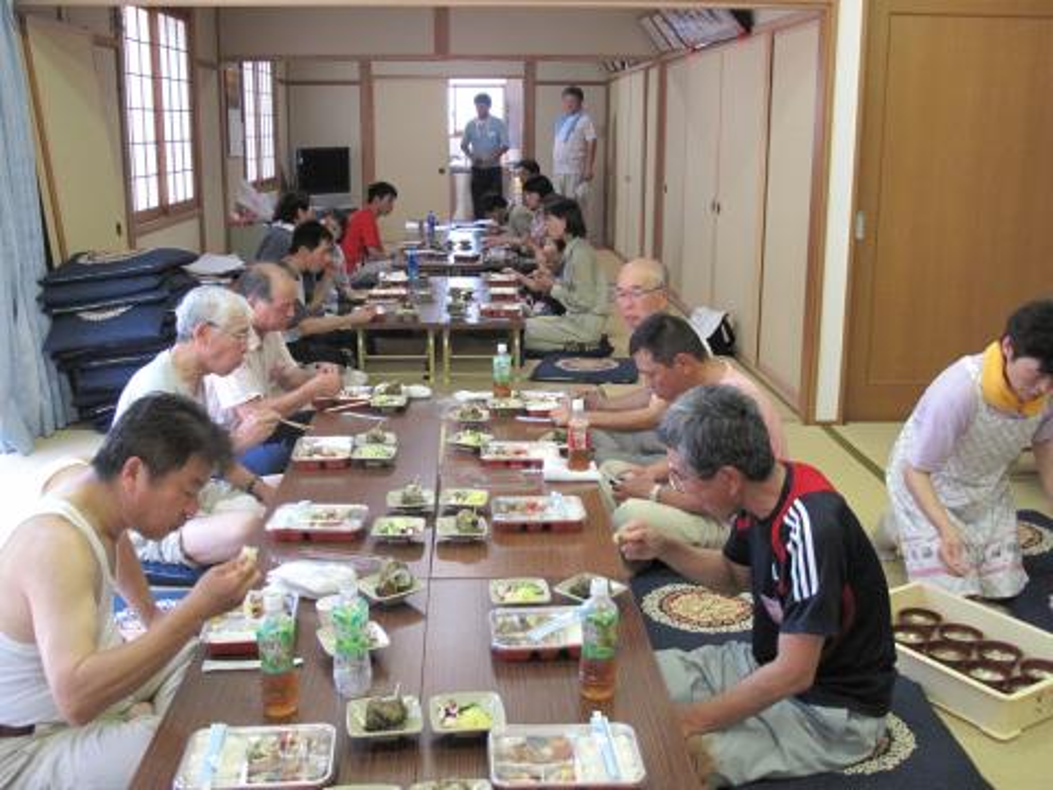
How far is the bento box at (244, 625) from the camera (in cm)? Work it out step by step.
Edges: (207, 655), (296, 594)
True span ≈ 22.0 cm
Apparent span = √((296 - 207)² + (655 - 594)²) = 108 px
Focal length ≈ 1120 px
Distance from the camera = focal length × true span / apparent span = 1120 × 22.0 / 108 = 228.1 cm
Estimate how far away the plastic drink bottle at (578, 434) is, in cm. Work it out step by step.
Edges: (576, 397), (579, 471)
True span ≈ 22.2 cm
Apparent span = √((579 - 576)² + (471 - 397)²) = 74 px
Distance from the camera = focal length × true span / apparent span = 1120 × 22.2 / 74 = 336.0 cm
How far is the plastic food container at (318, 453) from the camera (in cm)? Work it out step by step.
Edges: (292, 451), (352, 450)
True span ≈ 18.5 cm
Apparent span = √((352 - 292)² + (451 - 450)²) = 60 px
Distance from the camera = focal length × true span / apparent span = 1120 × 18.5 / 60 = 345.3 cm
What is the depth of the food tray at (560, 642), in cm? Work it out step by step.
Edges: (488, 634), (581, 630)
True span ≈ 18.8 cm
Apparent span = √((581 - 488)² + (634 - 630)²) = 93 px
Distance from the camera = focal length × true span / apparent span = 1120 × 18.8 / 93 = 226.4 cm
